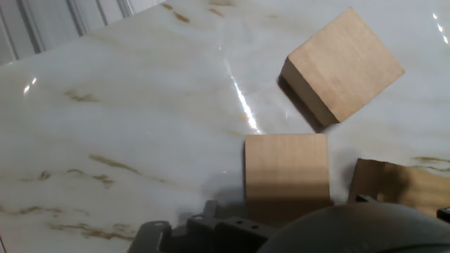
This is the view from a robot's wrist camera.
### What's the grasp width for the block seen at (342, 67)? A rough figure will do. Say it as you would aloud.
seven centimetres

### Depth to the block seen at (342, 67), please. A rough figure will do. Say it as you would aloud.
twenty-two centimetres

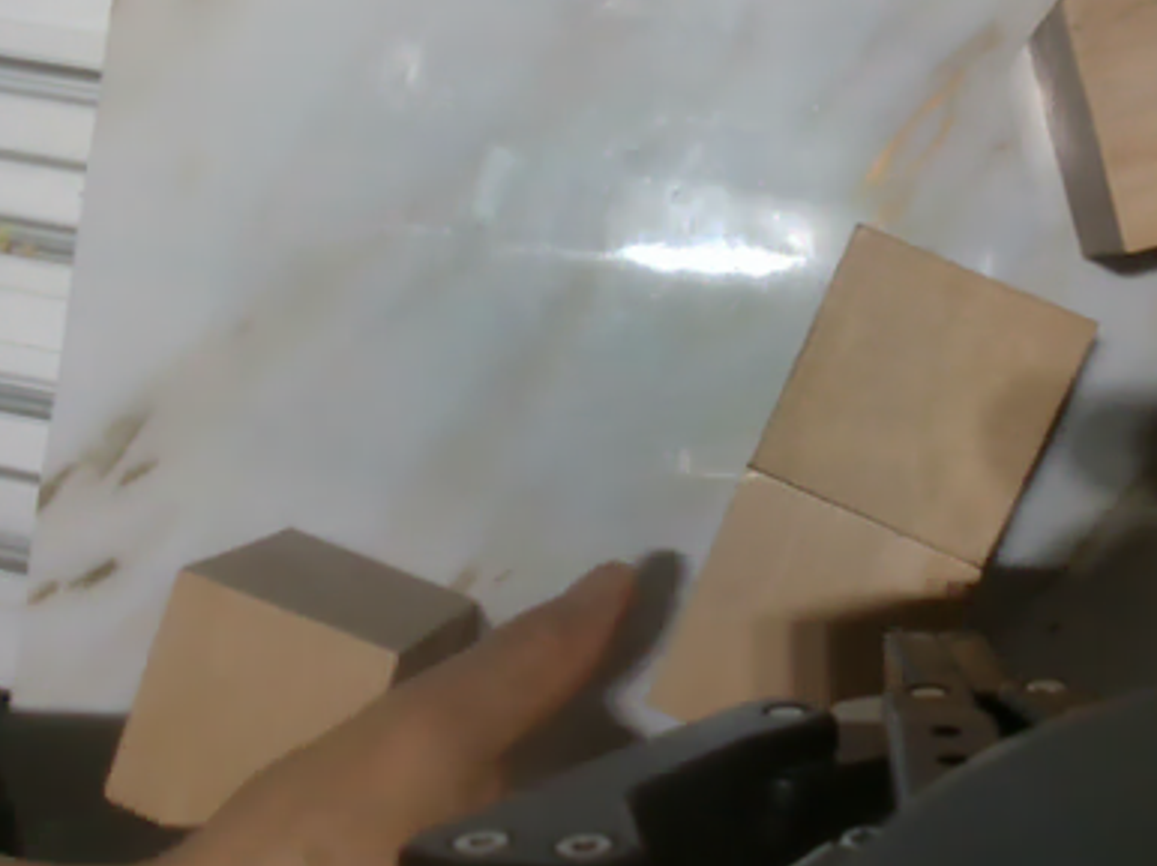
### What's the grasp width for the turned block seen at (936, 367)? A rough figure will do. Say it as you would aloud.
six centimetres

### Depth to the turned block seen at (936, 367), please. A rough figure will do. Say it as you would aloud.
thirty centimetres

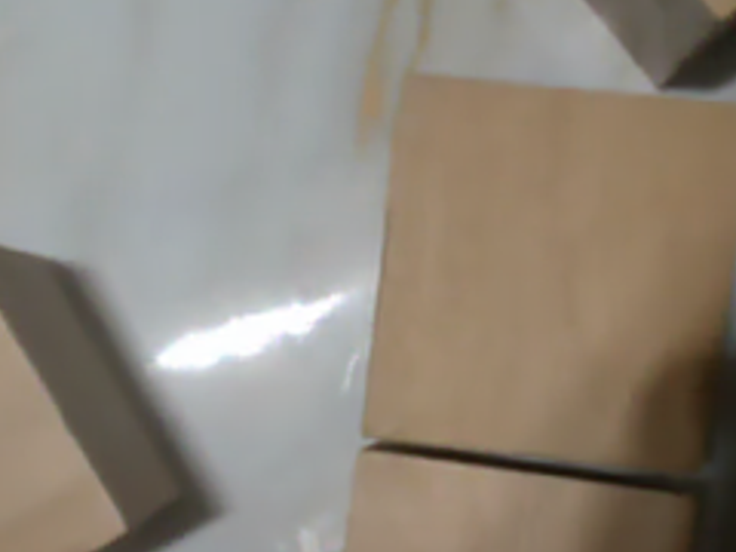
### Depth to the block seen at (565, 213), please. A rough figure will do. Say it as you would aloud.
twenty-three centimetres

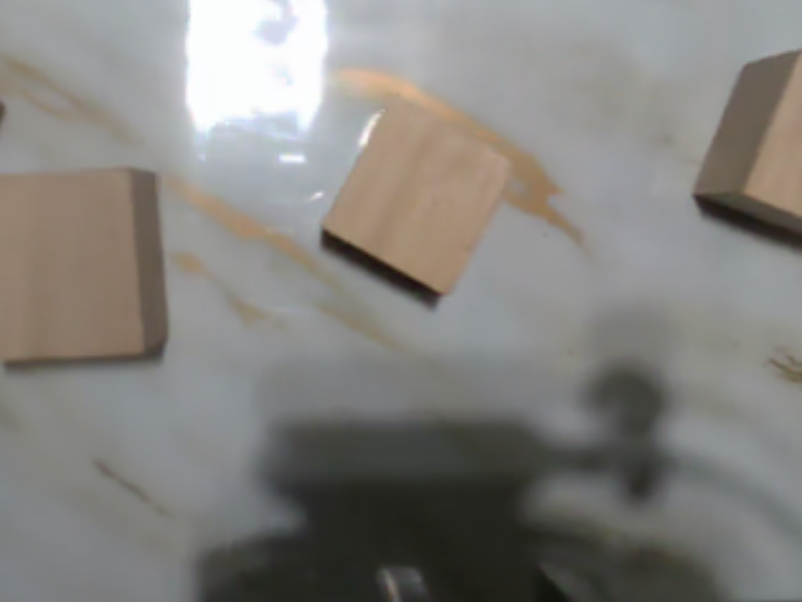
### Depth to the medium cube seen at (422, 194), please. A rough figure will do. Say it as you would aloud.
thirty-eight centimetres

